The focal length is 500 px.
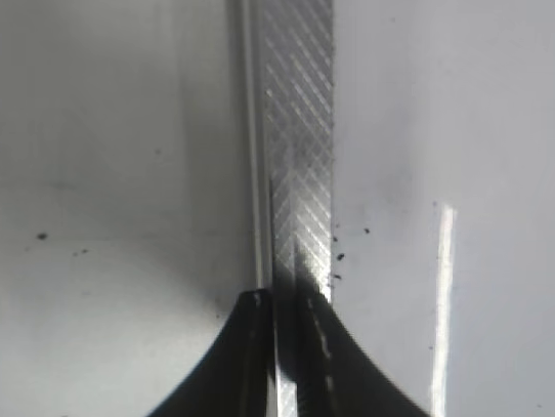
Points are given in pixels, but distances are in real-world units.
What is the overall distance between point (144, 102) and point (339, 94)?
0.043 meters

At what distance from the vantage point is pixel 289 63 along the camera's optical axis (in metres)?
0.100

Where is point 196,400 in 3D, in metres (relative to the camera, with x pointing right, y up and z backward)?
(-0.012, -0.028, -0.075)

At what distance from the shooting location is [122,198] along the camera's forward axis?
0.109 m

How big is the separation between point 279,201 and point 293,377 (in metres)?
0.045

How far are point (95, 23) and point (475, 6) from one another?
3.33 inches

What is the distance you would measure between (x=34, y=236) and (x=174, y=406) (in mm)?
55

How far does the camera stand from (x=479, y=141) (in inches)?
5.12

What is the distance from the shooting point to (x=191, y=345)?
126 mm

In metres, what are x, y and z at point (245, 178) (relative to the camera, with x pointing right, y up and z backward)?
(-0.007, 0.007, -0.113)

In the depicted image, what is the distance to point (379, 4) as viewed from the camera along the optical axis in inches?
4.37

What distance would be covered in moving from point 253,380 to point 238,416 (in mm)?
11

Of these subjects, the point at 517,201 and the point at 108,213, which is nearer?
the point at 108,213

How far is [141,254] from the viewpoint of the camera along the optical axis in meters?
0.114

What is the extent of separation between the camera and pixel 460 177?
0.432 ft

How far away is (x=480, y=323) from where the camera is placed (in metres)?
0.150

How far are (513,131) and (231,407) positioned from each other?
10.2cm

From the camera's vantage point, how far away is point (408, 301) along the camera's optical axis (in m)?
0.139

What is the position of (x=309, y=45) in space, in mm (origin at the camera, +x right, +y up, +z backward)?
(6, 33, -100)
